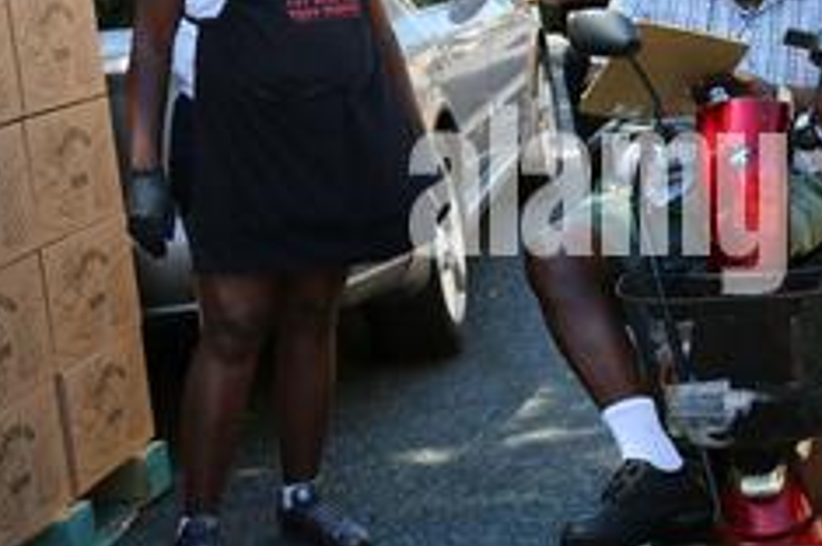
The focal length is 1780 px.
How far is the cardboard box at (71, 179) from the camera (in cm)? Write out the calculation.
Endpoints: (66, 107), (80, 230)
True size ≈ 30.9 cm
Size in the image = √((80 − 66)² + (230 − 107)²) = 124 px
Depth = focal length × true size / size in the image = 1780 × 30.9 / 124 = 443.6 cm
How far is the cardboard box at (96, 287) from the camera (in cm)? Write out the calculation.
Endpoints: (81, 231), (98, 350)
True size ≈ 30.2 cm
Size in the image = √((98 − 81)² + (350 − 231)²) = 120 px
Depth = focal length × true size / size in the image = 1780 × 30.2 / 120 = 448.0 cm
